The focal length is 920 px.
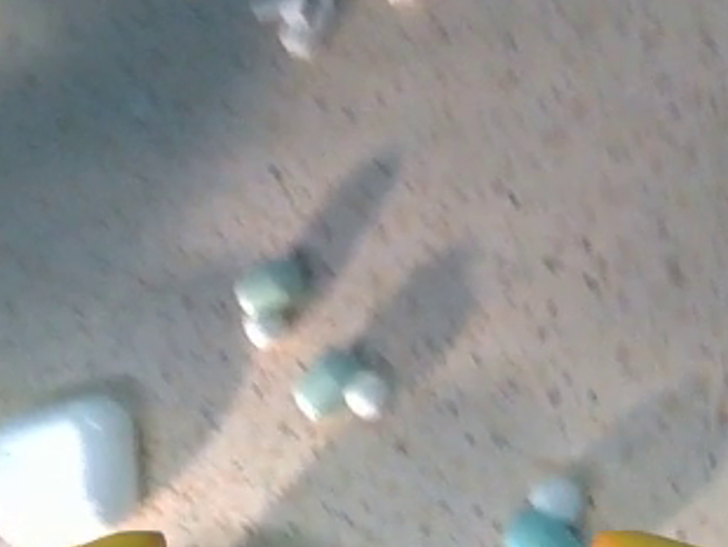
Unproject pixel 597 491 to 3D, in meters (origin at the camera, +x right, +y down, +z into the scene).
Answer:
(0.057, 0.053, 0.226)

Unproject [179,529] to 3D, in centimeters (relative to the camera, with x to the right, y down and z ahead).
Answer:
(-5.8, 8.0, 28.9)

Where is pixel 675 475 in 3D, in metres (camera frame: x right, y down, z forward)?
(0.073, 0.047, 0.218)

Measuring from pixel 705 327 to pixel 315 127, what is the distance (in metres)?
0.13

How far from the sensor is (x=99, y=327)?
1.057 ft

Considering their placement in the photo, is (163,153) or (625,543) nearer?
(625,543)

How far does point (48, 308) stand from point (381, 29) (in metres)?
0.16

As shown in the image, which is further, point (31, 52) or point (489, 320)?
point (31, 52)

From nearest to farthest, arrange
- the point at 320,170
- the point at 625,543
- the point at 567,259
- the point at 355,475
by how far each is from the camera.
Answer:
the point at 625,543, the point at 567,259, the point at 355,475, the point at 320,170

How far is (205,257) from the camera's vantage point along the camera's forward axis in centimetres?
30.3

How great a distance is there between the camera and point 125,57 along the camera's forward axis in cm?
33.9

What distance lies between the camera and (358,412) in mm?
255

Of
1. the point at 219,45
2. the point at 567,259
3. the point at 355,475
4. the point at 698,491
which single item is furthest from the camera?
the point at 219,45

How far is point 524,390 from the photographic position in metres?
0.24

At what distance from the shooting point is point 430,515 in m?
0.25

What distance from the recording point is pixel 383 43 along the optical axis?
0.28 m

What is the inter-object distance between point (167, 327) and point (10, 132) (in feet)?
0.40

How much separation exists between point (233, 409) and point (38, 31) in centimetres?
18.7

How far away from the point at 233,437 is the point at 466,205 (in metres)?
0.10

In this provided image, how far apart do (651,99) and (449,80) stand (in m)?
0.06

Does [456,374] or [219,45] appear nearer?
[456,374]

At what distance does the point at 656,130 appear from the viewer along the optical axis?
233 mm

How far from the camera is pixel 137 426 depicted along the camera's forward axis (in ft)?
1.00
